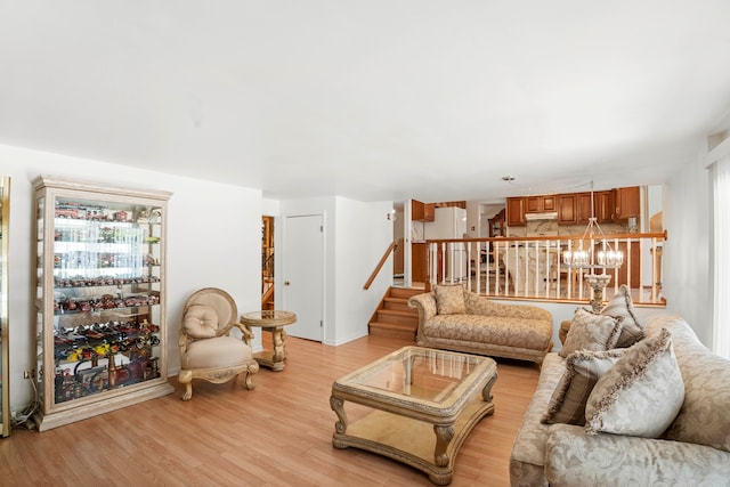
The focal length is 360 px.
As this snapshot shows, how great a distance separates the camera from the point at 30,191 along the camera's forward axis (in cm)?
306

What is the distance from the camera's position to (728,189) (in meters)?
2.45

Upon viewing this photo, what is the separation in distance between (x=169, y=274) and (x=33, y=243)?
119 centimetres

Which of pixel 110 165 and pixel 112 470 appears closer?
pixel 112 470

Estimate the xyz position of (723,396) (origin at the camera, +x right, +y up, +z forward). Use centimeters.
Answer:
(136, -58, 138)

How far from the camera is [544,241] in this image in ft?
17.4

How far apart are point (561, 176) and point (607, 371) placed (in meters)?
3.13

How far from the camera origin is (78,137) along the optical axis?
108 inches

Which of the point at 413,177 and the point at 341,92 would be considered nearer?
the point at 341,92

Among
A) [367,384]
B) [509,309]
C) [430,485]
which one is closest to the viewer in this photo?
[430,485]

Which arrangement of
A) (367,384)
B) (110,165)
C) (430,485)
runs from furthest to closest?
(110,165) → (367,384) → (430,485)

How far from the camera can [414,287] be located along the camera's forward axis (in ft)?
21.7

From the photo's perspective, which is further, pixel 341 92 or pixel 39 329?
pixel 39 329

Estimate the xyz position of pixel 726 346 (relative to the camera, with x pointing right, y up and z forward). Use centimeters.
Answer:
(250, -71, 251)

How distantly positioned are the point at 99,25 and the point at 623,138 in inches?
132

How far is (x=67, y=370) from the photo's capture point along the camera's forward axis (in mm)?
3084

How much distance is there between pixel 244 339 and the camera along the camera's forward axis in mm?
4090

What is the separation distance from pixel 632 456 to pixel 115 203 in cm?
405

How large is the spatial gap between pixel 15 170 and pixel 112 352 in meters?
1.73

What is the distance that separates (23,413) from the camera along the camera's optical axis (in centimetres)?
294

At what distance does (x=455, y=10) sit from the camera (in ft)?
4.29

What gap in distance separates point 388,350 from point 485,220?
6218mm

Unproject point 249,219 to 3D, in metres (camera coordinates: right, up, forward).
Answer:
(-1.56, 0.32, 4.89)
